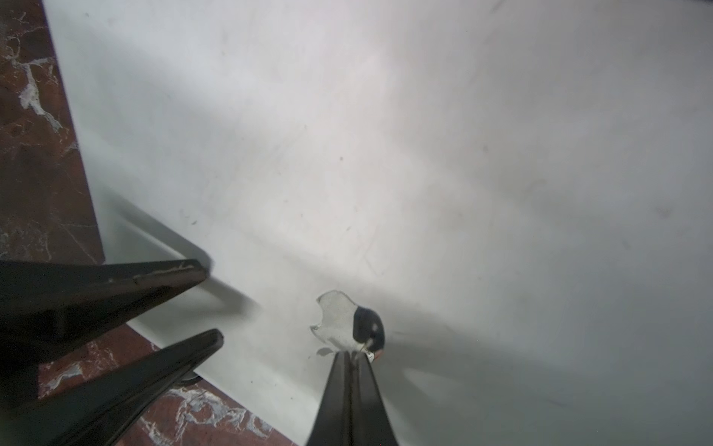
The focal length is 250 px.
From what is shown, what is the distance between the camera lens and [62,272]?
8.3 centimetres

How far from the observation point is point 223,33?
7.0cm

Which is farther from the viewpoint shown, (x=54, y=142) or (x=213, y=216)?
(x=54, y=142)

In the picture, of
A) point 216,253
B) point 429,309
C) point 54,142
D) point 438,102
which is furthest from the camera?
point 54,142

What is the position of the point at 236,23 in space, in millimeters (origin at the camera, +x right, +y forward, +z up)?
(-32, 67, 50)

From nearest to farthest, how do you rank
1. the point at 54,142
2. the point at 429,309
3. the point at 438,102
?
1. the point at 438,102
2. the point at 429,309
3. the point at 54,142

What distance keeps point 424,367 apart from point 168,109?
4.90 inches

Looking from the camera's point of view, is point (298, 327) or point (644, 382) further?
point (298, 327)

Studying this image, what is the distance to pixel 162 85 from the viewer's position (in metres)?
0.08

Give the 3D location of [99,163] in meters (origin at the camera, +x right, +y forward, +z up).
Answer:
(-0.119, 0.114, 0.026)

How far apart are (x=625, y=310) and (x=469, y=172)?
0.05 metres

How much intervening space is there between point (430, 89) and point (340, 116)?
2.3 centimetres

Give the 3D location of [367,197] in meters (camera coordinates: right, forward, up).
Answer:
(0.003, 0.075, 0.007)

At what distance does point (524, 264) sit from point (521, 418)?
5.6cm

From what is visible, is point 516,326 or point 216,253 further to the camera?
point 216,253

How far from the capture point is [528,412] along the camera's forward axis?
87mm

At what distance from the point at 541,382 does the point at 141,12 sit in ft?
0.53

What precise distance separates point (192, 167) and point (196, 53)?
1.42 inches

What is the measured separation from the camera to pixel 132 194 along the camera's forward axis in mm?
114

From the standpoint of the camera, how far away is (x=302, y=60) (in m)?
0.07

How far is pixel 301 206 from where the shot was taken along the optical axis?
8.3 centimetres

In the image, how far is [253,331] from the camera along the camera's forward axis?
122mm

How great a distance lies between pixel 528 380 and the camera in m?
0.08
